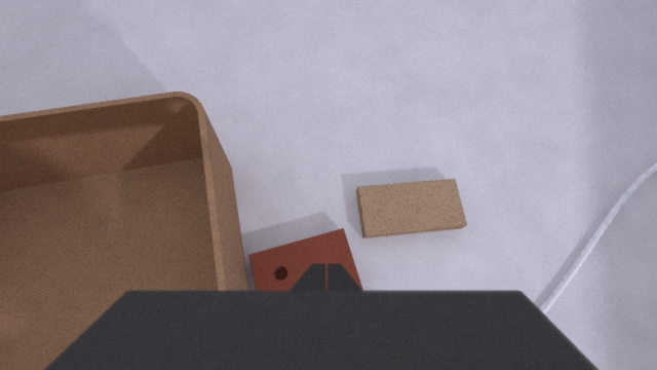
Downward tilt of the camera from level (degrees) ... 69°
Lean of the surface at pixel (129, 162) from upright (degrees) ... 0°
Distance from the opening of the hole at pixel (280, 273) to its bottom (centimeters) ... 0.9 cm
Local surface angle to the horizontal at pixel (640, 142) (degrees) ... 0°
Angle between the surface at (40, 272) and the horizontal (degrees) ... 0°
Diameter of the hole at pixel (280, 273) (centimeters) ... 1.1 cm
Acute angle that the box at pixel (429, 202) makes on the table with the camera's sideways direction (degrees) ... 7°
